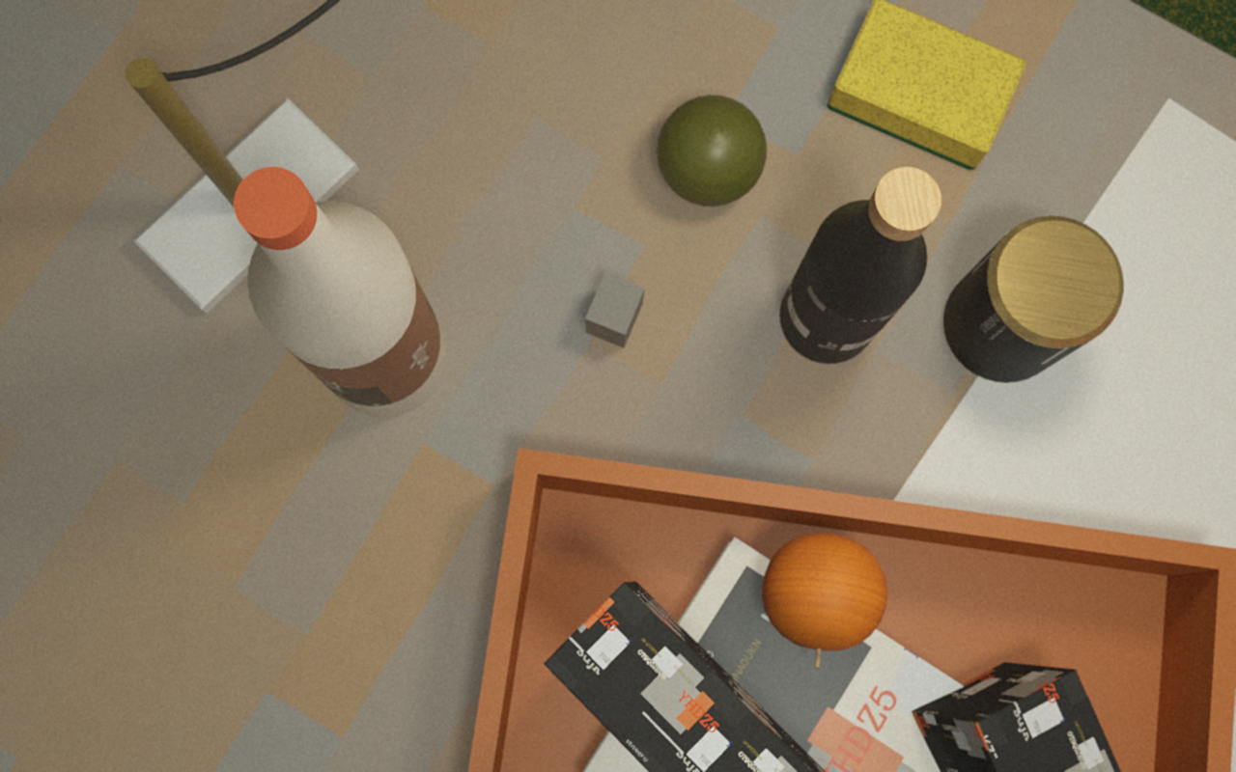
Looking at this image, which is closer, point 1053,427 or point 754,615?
point 754,615

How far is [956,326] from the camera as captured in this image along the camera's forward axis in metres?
0.831

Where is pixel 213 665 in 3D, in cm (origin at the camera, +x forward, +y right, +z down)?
(82.3, -23.7, 16.4)

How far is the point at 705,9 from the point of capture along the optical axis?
901 mm

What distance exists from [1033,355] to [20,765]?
622 mm

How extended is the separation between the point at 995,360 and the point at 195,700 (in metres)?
0.505

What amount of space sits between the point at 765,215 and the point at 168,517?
1.335 ft

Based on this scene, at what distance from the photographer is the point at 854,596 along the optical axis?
0.731 metres

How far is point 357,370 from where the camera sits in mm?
711

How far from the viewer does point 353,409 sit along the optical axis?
851mm

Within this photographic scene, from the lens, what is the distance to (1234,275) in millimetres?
872

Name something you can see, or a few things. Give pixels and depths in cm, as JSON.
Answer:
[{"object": "block", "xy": [614, 310], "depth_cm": 82.5}, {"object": "bottle", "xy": [860, 268], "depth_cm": 69.7}]

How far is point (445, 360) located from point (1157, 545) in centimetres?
41.9

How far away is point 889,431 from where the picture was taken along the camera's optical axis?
852 millimetres

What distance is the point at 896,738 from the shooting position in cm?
78.2

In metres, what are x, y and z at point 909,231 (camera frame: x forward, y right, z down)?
(0.637, 0.132, -0.070)

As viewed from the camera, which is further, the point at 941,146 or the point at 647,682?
the point at 941,146

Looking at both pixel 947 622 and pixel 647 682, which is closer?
pixel 647 682
